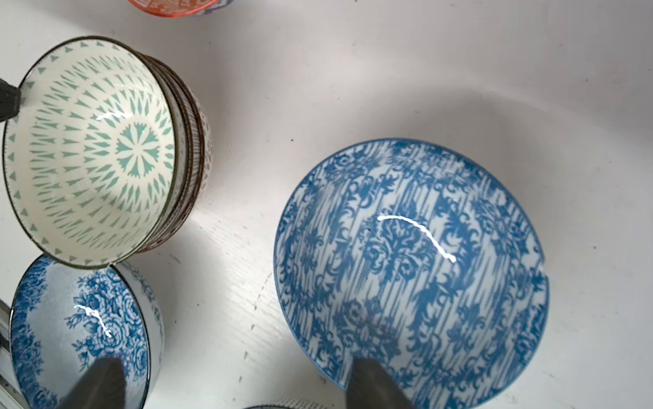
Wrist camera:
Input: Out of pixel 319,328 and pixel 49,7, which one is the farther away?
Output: pixel 49,7
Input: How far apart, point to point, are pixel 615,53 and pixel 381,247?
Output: 14.6 cm
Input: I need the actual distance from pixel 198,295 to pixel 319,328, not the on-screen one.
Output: 10.4 cm
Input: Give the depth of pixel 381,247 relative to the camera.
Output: 26.4 cm
